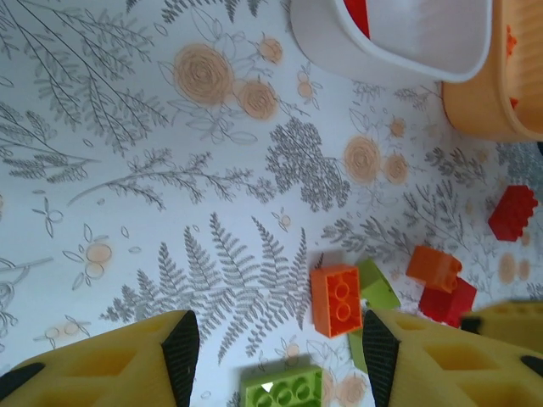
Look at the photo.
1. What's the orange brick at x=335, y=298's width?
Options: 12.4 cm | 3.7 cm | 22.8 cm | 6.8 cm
3.7 cm
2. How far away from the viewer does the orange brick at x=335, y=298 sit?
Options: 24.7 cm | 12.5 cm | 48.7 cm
24.7 cm
